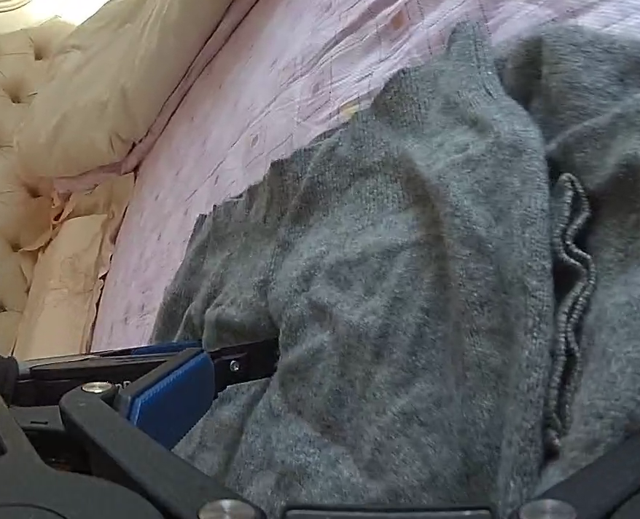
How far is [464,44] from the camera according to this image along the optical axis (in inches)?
7.64

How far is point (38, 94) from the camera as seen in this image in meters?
1.02

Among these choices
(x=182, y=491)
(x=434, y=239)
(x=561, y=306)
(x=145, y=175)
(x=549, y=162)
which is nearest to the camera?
(x=182, y=491)

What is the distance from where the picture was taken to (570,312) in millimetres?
107

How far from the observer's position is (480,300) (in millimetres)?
138

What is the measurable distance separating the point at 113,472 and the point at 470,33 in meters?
0.19

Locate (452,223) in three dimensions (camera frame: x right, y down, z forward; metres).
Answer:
(0.037, -0.010, 0.151)

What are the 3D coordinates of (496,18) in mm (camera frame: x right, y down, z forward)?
(71, -100, 200)

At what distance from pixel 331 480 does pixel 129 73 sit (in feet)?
2.57

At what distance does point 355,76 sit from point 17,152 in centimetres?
97.8

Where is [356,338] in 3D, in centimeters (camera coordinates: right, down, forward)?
(1.2, 2.7, 18.5)

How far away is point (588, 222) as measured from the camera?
0.12 m

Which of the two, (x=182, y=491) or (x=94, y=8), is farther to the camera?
(x=94, y=8)

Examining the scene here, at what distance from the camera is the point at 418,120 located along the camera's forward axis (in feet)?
0.64

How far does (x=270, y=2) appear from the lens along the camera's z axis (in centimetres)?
53.9

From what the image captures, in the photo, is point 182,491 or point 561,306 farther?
point 561,306

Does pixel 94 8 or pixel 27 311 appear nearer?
pixel 27 311

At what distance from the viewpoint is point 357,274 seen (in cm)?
19.8

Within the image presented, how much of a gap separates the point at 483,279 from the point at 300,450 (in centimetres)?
10.2

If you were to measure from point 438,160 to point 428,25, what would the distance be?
11.4 centimetres

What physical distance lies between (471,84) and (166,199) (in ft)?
1.66

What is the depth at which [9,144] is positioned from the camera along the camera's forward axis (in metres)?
1.22

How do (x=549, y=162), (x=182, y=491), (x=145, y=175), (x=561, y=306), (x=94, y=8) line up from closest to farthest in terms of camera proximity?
(x=182, y=491) → (x=561, y=306) → (x=549, y=162) → (x=145, y=175) → (x=94, y=8)
